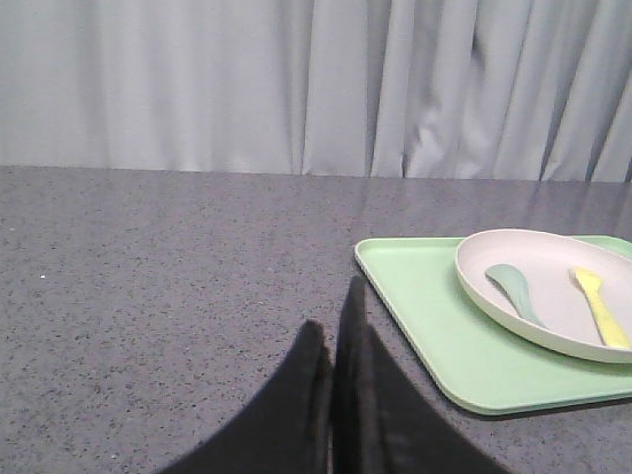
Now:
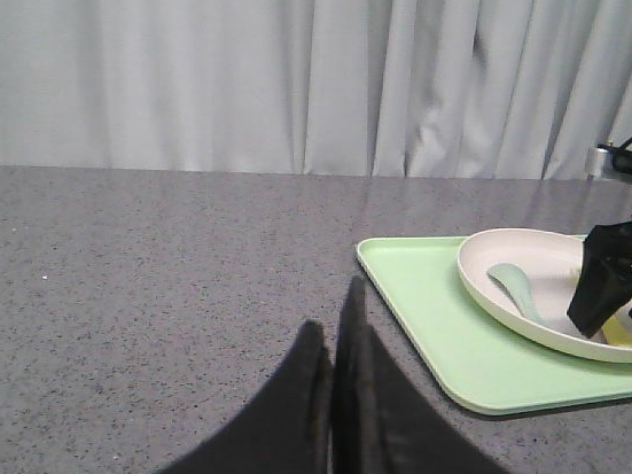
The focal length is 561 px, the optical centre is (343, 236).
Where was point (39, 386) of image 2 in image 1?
[37, 385]
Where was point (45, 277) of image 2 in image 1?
[43, 276]
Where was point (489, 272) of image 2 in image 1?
[487, 273]
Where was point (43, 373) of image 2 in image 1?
[41, 372]
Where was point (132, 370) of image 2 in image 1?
[130, 369]
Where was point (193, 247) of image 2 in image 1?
[191, 247]
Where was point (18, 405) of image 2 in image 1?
[17, 404]
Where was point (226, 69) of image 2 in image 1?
[225, 69]
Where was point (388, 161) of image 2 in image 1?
[386, 161]
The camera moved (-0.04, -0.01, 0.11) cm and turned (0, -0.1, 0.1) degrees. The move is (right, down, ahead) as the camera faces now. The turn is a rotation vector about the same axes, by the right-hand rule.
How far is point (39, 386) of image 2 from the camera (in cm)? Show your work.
Match in image 1: (37, 385)
Lens distortion: small
Without the rotation = (37, 385) rotated by (0, 0.1, -0.1) degrees = (39, 385)
Disparity in y = 385 - 386 = -1 px, too small to triangulate
Depth ≈ 37.3 cm
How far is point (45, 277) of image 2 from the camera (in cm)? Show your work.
Match in image 1: (43, 276)
Lens distortion: small
Without the rotation = (43, 276) rotated by (0, 0.1, -0.1) degrees = (44, 276)
Disparity in x = 44 - 45 = -1 px, too small to triangulate
Depth ≈ 48.9 cm
